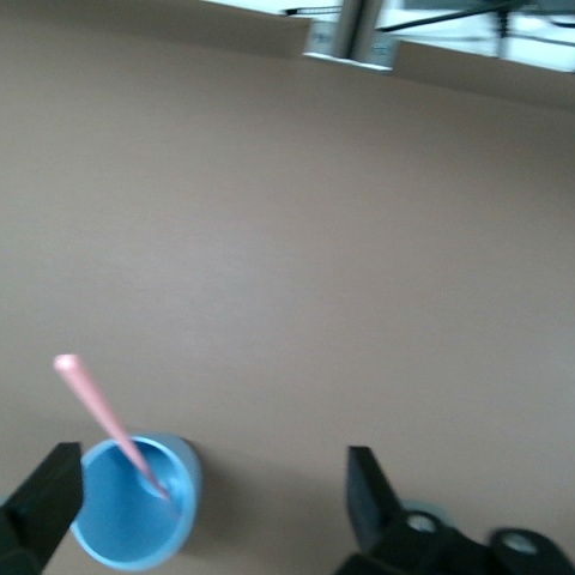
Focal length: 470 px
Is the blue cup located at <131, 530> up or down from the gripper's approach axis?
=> down
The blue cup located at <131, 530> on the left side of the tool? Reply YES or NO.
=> YES
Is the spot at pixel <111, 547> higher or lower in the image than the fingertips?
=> lower
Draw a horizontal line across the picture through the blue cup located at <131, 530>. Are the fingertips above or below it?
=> above
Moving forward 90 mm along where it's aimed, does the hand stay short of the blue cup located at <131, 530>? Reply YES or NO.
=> YES
